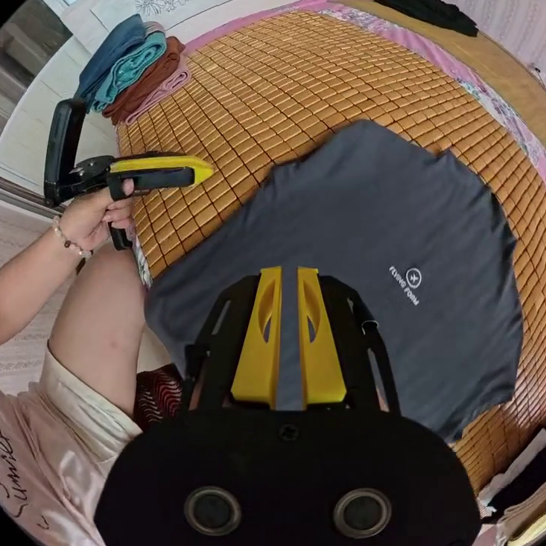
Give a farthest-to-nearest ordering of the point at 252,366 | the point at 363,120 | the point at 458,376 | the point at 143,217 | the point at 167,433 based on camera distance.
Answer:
1. the point at 143,217
2. the point at 363,120
3. the point at 458,376
4. the point at 252,366
5. the point at 167,433

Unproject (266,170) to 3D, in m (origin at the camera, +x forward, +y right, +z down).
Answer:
(0.312, -0.013, -0.164)

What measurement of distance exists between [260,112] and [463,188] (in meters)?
0.40

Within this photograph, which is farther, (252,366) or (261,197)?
(261,197)

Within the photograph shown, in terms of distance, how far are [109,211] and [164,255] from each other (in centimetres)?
12.2

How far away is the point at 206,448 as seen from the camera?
0.135 ft

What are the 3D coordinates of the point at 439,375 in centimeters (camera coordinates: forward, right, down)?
(22.2, 24.1, 15.2)

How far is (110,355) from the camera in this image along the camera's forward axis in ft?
1.02

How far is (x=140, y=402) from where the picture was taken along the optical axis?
1.268 feet

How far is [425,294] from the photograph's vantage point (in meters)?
0.24

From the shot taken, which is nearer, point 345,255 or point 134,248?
point 345,255

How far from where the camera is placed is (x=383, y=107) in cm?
28.3

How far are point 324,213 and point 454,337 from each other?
27.2 centimetres

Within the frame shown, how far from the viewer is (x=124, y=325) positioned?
344 mm

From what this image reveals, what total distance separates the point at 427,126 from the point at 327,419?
1.545 feet

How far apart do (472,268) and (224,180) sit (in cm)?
42.7

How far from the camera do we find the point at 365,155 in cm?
28.2

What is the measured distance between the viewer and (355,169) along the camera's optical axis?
28.4 centimetres

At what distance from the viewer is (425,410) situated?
0.22 m

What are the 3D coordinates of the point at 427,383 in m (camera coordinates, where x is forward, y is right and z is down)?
(0.224, 0.221, 0.163)

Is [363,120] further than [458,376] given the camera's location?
Yes

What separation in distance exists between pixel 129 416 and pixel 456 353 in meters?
0.59

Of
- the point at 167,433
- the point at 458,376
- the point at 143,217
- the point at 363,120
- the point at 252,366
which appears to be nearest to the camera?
the point at 167,433
